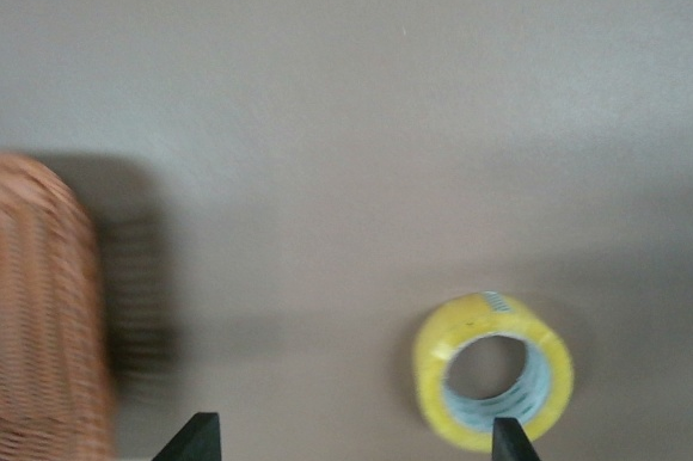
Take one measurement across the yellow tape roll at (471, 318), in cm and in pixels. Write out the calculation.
Real size: about 10.8 cm
Opposite edges: (417, 388), (567, 350)
Apparent size = sqrt((567 - 417)^2 + (388 - 350)^2) = 155 px
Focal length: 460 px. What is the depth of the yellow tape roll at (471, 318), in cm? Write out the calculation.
Depth = focal length * real size / apparent size = 460 * 10.8 / 155 = 32.1 cm
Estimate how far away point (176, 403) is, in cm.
37.7
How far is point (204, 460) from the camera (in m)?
0.138
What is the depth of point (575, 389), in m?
0.385
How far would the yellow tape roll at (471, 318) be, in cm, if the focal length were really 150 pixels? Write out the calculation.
Depth = focal length * real size / apparent size = 150 * 10.8 / 155 = 10.5 cm
